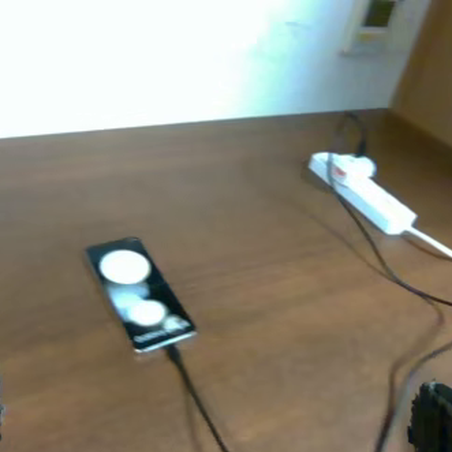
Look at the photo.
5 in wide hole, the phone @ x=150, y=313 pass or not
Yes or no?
yes

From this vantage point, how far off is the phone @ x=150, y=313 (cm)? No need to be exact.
It's about 48 cm away.

